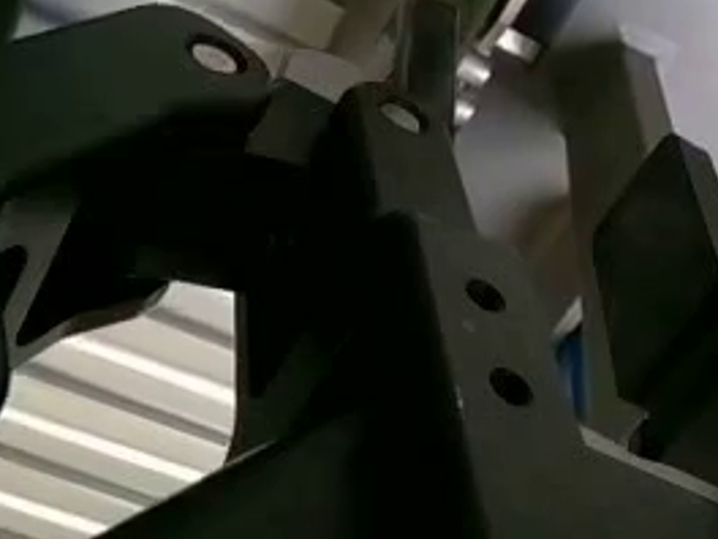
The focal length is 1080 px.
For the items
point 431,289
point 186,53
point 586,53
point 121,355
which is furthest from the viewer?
point 121,355

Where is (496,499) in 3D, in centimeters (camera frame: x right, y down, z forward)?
(0.9, 1.4, 6.8)

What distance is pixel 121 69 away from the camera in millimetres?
100

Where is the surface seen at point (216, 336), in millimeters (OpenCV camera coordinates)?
(-42, 19, 338)

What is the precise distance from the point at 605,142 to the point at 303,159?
0.470 feet

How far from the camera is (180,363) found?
1.133ft

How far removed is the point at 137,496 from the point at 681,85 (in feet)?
0.75

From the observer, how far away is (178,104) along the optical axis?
0.10 m

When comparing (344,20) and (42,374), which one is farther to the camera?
(42,374)

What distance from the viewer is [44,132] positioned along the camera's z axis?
8.9cm

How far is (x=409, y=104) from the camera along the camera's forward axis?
115mm

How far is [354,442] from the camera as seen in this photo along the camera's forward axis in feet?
0.26

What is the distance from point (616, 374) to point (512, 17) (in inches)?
2.93

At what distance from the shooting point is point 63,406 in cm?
36.0

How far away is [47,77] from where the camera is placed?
0.310 feet

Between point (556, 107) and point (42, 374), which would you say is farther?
point (42, 374)

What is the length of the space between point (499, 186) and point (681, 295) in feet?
0.53

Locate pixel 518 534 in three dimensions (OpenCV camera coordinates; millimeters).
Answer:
(10, 16, 67)

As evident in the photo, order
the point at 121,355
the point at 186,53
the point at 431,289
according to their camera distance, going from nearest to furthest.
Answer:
the point at 431,289 → the point at 186,53 → the point at 121,355

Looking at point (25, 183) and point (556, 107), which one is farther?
point (556, 107)

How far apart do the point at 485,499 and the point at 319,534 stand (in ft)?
0.04

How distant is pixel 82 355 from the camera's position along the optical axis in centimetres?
34.6

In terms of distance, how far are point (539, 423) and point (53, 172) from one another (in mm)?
42
